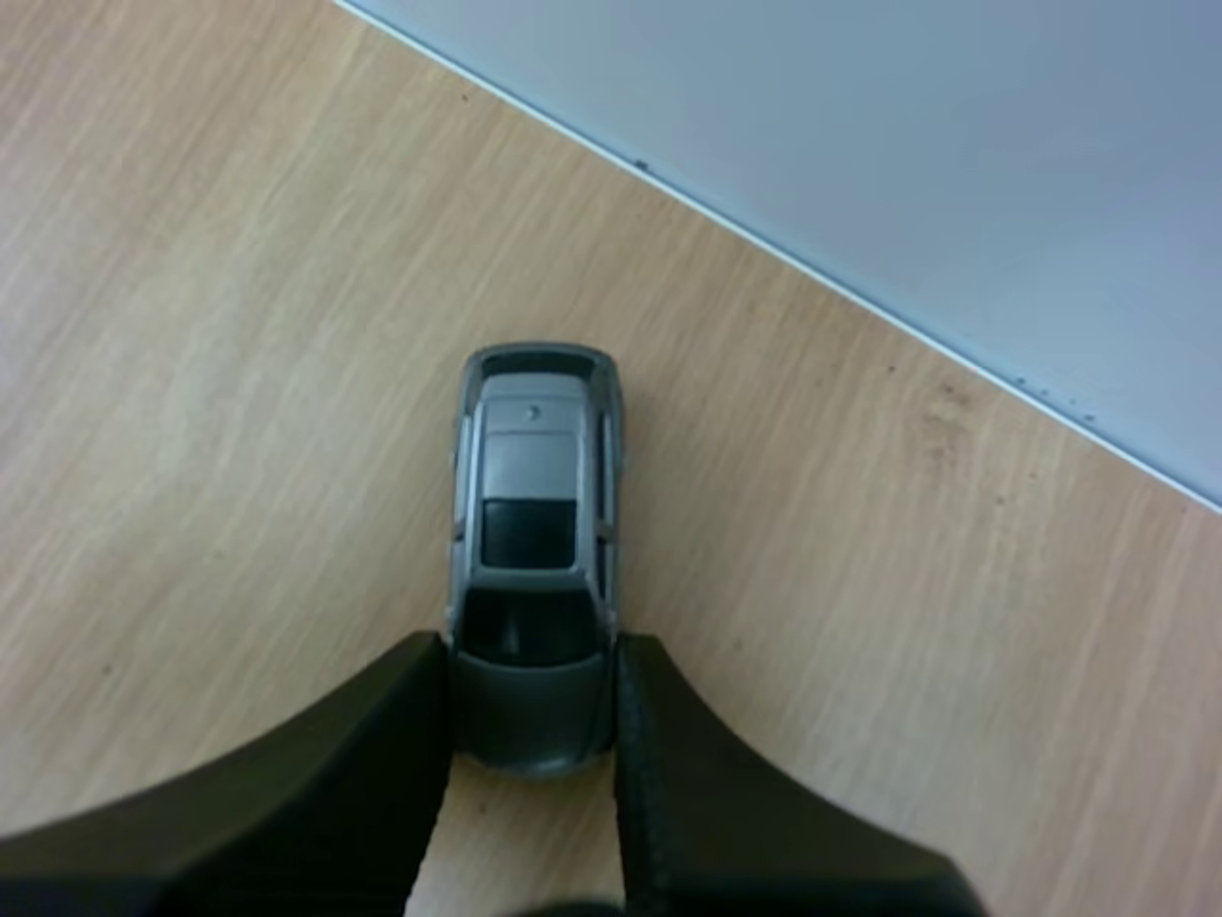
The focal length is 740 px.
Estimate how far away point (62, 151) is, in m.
0.13
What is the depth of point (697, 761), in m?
0.07
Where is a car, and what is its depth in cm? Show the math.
Position in the image: (531, 616)
Edge pixels: (525, 774), (544, 345)
Span in the image = sqrt((544 - 525)**2 + (774 - 345)**2) = 429 px
True span ~ 6.2 cm
Depth = focal length * true span / span in the image = 740 * 6.2 / 429 = 10.7 cm
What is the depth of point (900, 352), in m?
0.13
